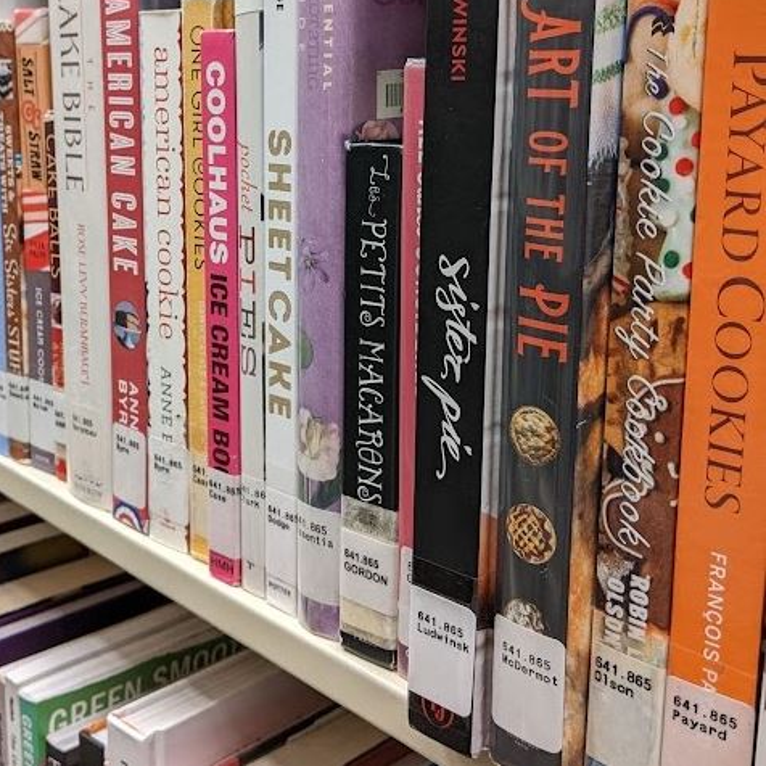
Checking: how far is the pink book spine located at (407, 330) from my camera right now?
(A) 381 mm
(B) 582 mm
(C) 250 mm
(B)

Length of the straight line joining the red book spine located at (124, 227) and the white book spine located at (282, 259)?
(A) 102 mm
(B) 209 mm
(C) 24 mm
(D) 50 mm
(A)

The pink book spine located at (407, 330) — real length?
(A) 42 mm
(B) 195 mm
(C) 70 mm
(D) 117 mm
(B)

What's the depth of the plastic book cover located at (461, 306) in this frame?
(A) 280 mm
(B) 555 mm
(B)

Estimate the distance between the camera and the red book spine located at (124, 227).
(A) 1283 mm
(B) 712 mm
(B)

